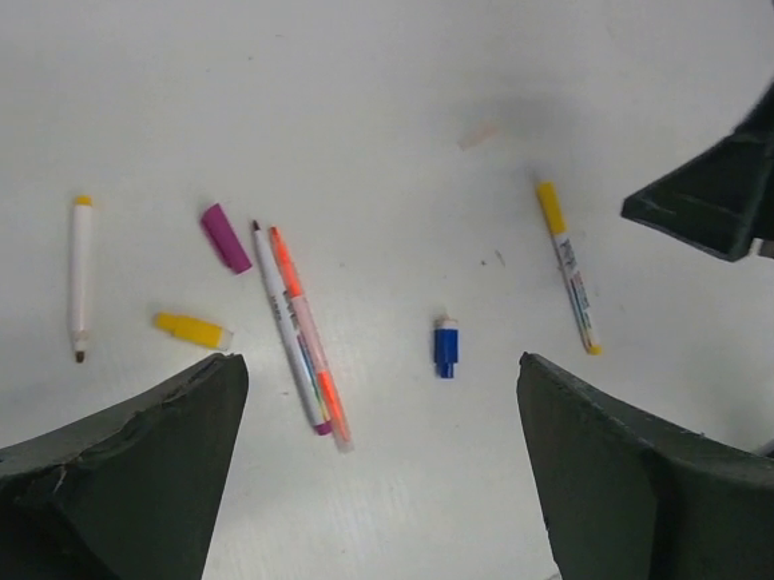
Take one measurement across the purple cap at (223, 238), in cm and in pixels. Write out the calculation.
Physical size ≈ 4.0 cm
Edges: (208, 209), (241, 272)
Apparent size = √((241 − 208)² + (272 − 209)²) = 71 px
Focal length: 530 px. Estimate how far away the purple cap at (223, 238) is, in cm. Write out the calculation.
Depth = focal length × physical size ÷ apparent size = 530 × 4.0 ÷ 71 = 29.9 cm
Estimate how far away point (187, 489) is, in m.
0.109
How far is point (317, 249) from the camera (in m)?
0.335
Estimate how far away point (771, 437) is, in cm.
49.9
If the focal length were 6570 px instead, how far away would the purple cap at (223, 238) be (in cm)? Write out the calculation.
Depth = focal length × physical size ÷ apparent size = 6570 × 4.0 ÷ 71 = 370.1 cm
